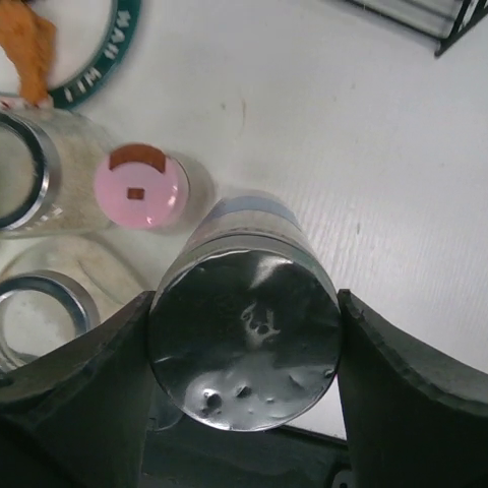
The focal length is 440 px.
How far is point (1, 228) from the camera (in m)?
0.243
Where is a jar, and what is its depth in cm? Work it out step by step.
Pixel: (40, 185)
Opposite edges: (18, 111), (21, 236)
Span in the image = sqrt((21 - 18)^2 + (236 - 111)^2) = 125 px
True span ≈ 7.0 cm
Depth = focal length * true span / span in the image = 440 * 7.0 / 125 = 24.6 cm
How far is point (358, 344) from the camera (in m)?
0.108
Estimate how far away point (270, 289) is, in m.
0.123
